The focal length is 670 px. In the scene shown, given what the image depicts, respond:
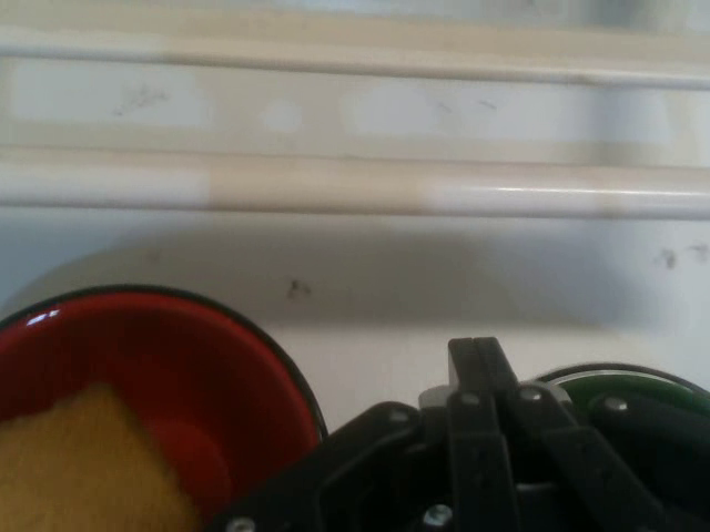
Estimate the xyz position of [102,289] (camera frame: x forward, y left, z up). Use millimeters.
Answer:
(255, 96, -9)

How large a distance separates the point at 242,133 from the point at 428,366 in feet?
0.51

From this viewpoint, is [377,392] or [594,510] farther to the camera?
[377,392]

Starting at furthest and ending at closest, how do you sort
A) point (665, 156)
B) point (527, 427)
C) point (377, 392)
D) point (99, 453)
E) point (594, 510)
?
point (665, 156)
point (377, 392)
point (99, 453)
point (527, 427)
point (594, 510)

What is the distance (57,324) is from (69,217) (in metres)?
0.10

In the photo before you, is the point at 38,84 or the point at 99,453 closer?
the point at 99,453

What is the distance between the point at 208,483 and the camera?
0.956 ft

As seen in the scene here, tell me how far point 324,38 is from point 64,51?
0.235 feet

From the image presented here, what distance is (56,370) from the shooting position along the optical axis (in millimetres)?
265

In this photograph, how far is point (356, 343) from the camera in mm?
324

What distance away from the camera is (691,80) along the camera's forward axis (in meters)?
0.21

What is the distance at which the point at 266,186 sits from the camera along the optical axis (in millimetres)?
231

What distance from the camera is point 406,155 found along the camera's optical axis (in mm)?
364

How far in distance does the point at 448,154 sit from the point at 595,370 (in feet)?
0.49

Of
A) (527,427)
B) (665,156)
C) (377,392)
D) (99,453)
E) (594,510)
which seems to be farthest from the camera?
(665,156)

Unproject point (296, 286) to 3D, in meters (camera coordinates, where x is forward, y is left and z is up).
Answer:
(0.331, 0.029, -0.011)

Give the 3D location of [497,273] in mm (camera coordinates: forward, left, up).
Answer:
(346, -73, -4)

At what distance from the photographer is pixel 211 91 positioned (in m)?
0.36

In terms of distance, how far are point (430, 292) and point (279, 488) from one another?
234mm

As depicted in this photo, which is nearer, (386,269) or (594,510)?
(594,510)

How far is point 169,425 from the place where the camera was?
0.977 feet

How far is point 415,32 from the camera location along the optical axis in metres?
0.20

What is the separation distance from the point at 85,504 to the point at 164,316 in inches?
2.87
